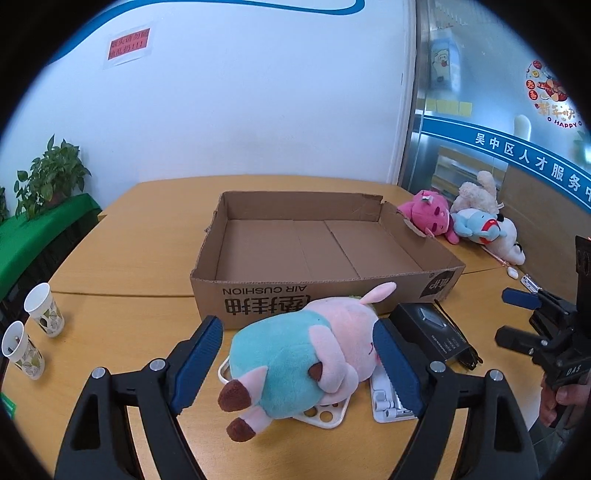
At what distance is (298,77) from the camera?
2.521 ft

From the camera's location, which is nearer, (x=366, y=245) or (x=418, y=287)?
(x=418, y=287)

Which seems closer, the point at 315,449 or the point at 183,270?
the point at 315,449

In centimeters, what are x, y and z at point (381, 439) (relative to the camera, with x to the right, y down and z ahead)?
(9.1, 19.9, 17.3)

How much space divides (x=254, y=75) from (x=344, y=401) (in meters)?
1.090

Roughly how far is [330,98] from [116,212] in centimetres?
98.5

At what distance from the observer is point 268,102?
2.676ft

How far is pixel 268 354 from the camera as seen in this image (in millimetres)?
159

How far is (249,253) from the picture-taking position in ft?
1.424

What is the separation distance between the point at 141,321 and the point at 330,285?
27.9 centimetres

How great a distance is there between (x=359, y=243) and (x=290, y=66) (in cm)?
83.9

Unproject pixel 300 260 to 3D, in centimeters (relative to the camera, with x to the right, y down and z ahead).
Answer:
(0.6, 0.8, 43.3)

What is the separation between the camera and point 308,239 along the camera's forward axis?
0.506 metres

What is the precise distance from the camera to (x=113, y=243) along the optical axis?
421 millimetres

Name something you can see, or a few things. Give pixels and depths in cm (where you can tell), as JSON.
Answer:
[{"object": "plush pig", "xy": [303, 350], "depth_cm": 16.5}, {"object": "white earbud case", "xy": [511, 272]}]

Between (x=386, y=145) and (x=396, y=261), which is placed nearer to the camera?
(x=396, y=261)

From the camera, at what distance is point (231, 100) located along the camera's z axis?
774mm

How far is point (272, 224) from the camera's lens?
54.4 centimetres
